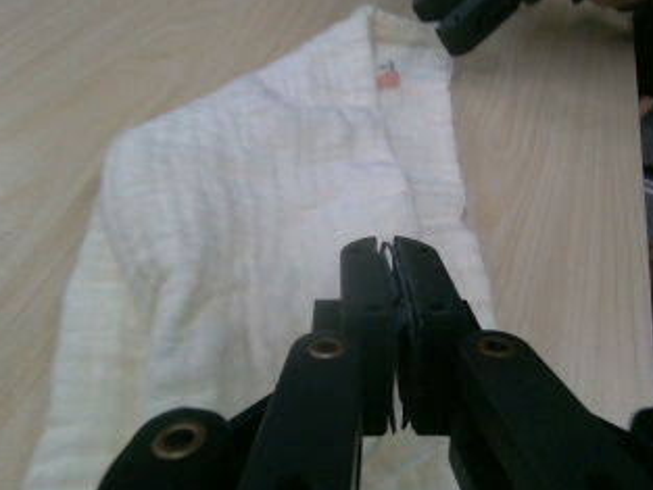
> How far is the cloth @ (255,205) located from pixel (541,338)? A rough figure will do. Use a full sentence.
Between the cloth @ (255,205) and pixel (541,338), the distance is 12 cm.
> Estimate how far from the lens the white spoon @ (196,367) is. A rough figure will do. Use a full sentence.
This image doesn't seem to have a white spoon in it.
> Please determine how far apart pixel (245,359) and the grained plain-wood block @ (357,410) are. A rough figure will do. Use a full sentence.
No grained plain-wood block in view, so I can't say.
